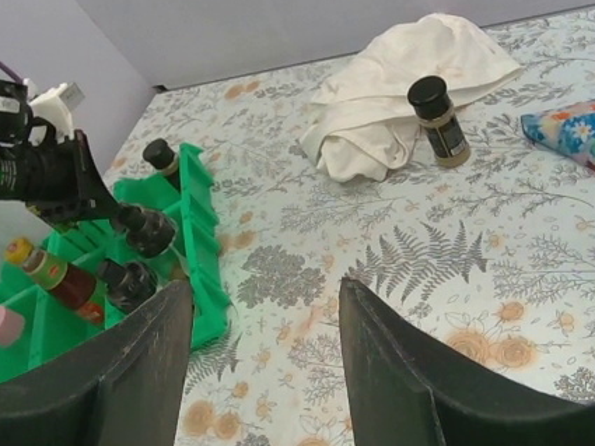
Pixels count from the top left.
> What's the z-distance of the spot at (100, 266) from the camera? Answer in inches. Just the number.
23.3
> camera to the spot at (436, 378) distance pls
Answer in inches. Just the number.
3.2
> Tell me by how much the spot at (420, 287) is farther from the camera than the spot at (513, 364). Answer in inches. Just the number.
3.4
